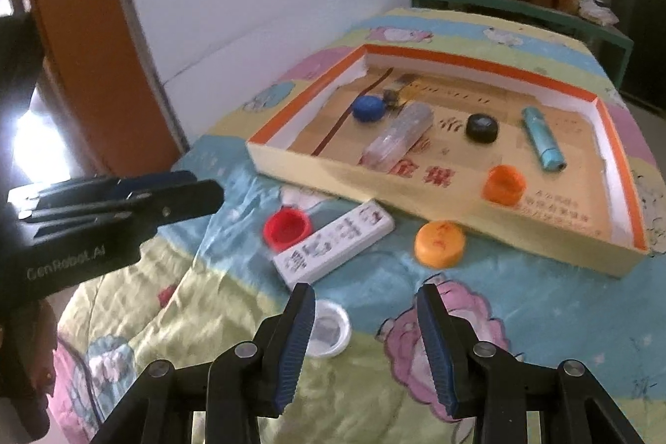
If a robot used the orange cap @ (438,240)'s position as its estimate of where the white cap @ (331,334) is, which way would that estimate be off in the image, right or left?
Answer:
right
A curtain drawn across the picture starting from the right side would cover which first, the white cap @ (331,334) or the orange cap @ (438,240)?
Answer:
the orange cap
